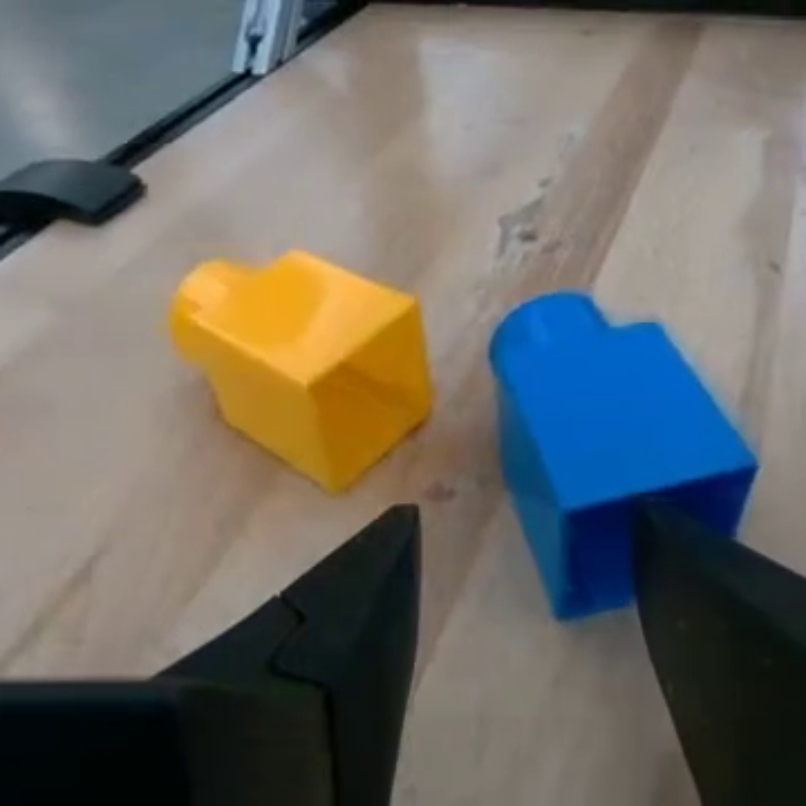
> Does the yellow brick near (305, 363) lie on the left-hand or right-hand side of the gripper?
left
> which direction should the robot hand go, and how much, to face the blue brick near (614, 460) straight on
right 0.5 inches and up 0.4 inches
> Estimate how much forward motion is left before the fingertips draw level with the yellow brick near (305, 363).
approximately 1.3 inches
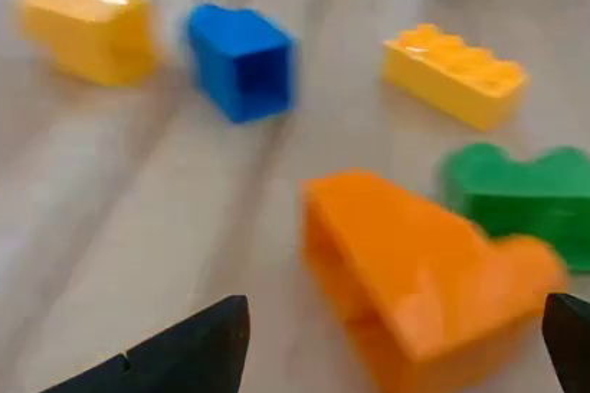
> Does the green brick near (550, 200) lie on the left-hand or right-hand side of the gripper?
right
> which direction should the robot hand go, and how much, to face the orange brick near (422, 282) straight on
right 0.3 inches and up 0.2 inches
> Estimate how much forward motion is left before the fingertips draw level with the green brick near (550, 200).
approximately 1.5 inches
